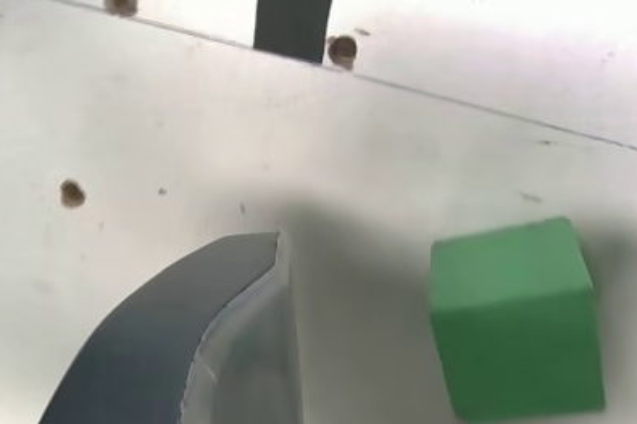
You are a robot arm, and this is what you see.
> How wide do my fingers need to spread to hold the green cube?
(A) 13 cm
(B) 4 cm
(C) 7 cm
B
